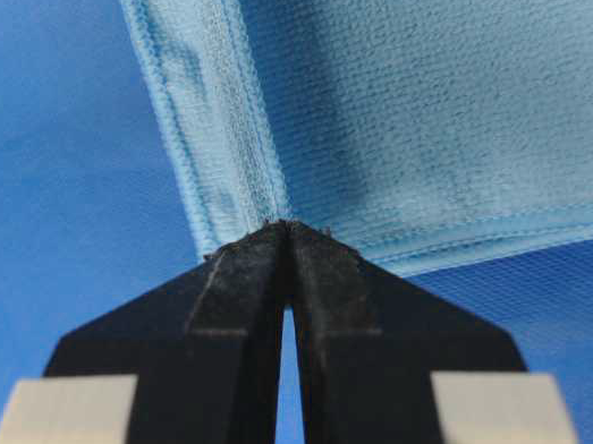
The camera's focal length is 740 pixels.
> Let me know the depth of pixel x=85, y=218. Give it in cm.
20.5 centimeters from the camera.
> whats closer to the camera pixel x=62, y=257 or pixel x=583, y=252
Pixel x=583, y=252 sits closer.
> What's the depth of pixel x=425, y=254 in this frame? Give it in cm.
Looks like 18.5 centimeters.
